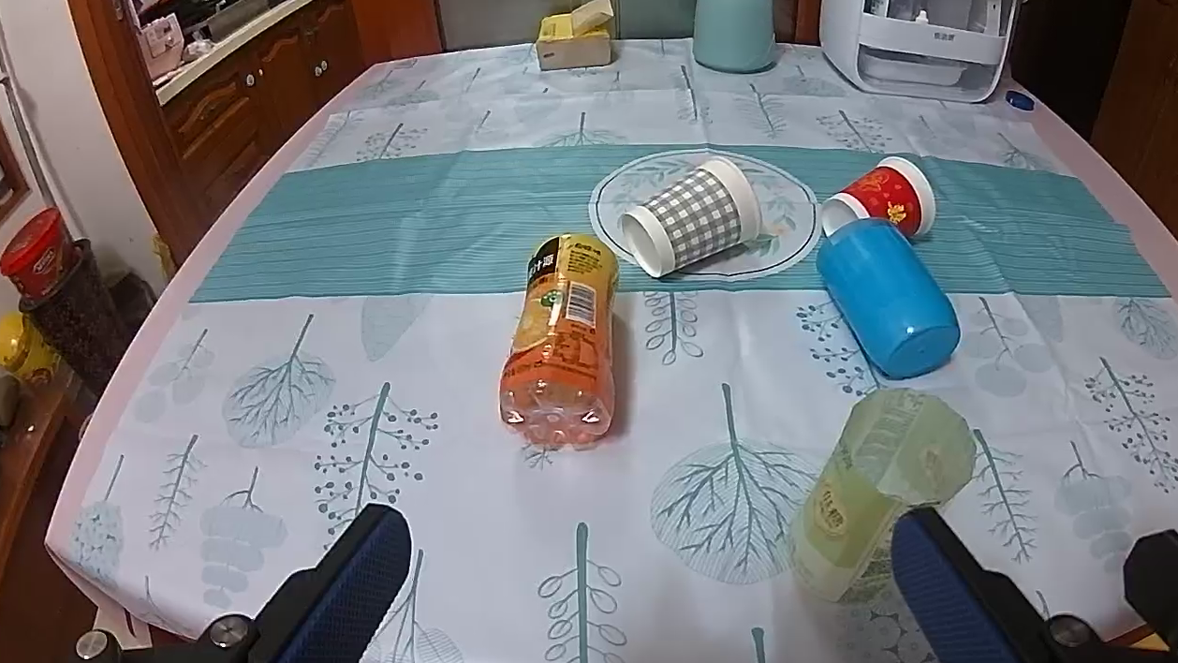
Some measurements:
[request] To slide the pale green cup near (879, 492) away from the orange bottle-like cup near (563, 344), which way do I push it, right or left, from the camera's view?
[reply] right
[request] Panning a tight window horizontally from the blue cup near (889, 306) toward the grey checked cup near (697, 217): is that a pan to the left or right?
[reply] left
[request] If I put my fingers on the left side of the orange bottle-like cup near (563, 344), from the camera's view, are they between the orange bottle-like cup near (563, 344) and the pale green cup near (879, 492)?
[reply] no
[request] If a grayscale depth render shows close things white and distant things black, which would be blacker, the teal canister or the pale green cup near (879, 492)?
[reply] the teal canister
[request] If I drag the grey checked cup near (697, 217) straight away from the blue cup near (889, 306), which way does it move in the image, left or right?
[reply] left
